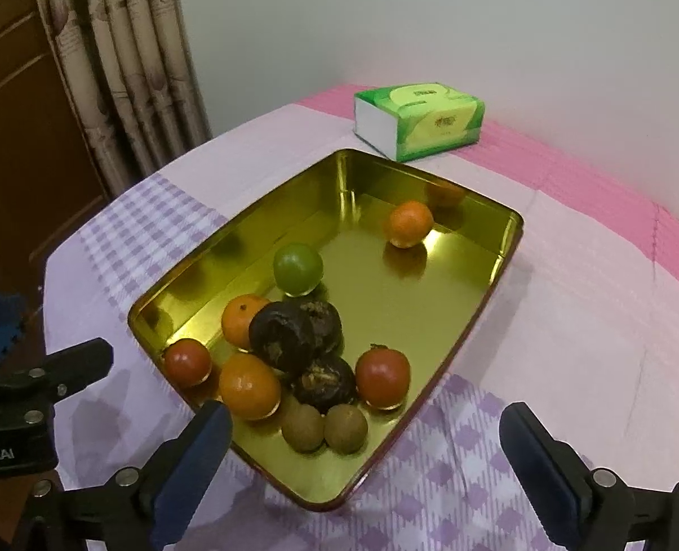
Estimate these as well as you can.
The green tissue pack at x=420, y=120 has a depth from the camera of 13.4 in.
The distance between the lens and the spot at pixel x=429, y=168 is 14.4 in.
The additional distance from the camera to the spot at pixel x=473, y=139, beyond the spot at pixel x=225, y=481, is 9.0 in.
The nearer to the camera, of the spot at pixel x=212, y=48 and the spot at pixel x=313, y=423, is the spot at pixel x=313, y=423.
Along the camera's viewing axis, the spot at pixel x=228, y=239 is 9.8 in out.
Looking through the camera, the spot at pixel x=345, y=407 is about 6.8 in away.
